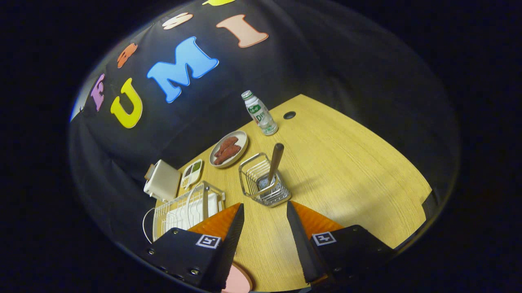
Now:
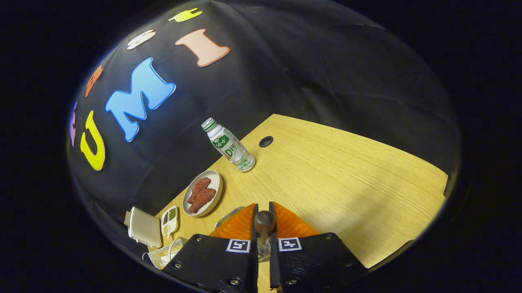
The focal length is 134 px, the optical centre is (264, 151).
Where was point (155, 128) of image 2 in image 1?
[196, 93]
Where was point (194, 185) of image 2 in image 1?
[223, 142]
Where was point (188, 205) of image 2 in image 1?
[214, 158]
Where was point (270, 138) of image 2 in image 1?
[294, 113]
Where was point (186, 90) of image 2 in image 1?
[226, 65]
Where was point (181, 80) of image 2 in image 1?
[222, 57]
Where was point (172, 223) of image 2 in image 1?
[194, 175]
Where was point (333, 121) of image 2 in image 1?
[353, 110]
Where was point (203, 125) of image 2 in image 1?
[242, 95]
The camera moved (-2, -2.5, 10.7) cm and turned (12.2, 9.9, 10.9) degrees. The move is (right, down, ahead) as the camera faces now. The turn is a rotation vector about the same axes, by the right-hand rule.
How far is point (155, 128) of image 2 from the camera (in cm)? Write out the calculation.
Match in image 1: (196, 93)
Lens distortion: too large to triangulate
Estimated depth ≈ 40.9 cm
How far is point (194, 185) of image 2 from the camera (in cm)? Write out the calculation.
Match in image 1: (223, 142)
Lens distortion: too large to triangulate
Estimated depth ≈ 45.4 cm
